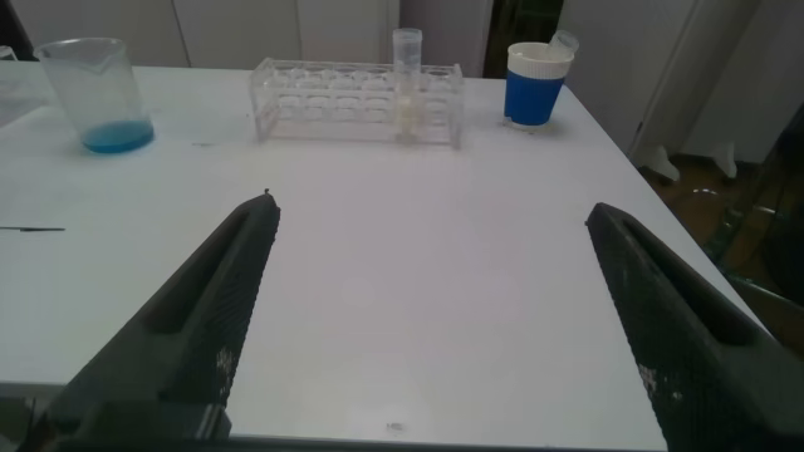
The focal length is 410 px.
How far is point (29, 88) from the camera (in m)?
0.586
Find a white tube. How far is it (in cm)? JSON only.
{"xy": [407, 91], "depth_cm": 46.3}
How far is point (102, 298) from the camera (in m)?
0.298
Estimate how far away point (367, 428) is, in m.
0.235
